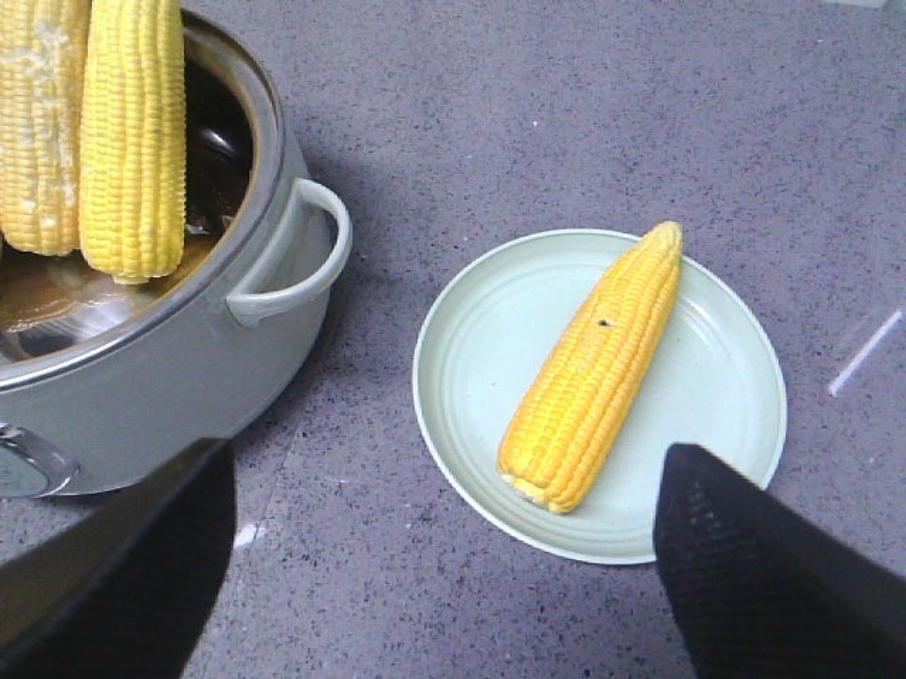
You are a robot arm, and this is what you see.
Q1. Were the brighter cob moved across to the gripper's other side, would it appear right of the gripper in the image?
A1. No

Q2. If x were measured rightward from the left edge, which of the white plate located at (x=712, y=392) and the image centre would have the higher x, the object or the centre?
A2. The object

Q3. Which direction, right or left, would the brighter cob travel in this view if relocated to the gripper's other side?
A3. Left

